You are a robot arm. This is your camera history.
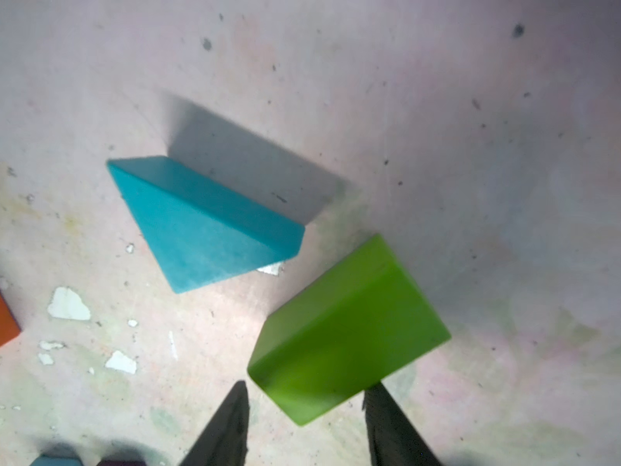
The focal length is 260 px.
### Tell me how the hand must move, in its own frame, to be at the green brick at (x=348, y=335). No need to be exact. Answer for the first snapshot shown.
The arm brings its fingertips to the green brick at (x=348, y=335) by translating the gripper 15 mm to the right, 27 mm up and 3 mm back.

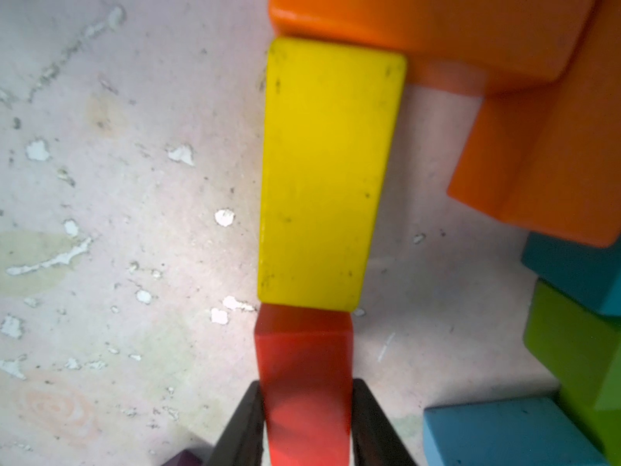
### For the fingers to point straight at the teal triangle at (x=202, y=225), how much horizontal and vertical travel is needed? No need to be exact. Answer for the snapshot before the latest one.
Getting the TCP in line with the teal triangle at (x=202, y=225) takes 28 mm to the left and 58 mm up.

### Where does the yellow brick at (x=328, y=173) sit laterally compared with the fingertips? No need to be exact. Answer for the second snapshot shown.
I need to move sideways to line up with the yellow brick at (x=328, y=173), and the move is 6 mm to the right.

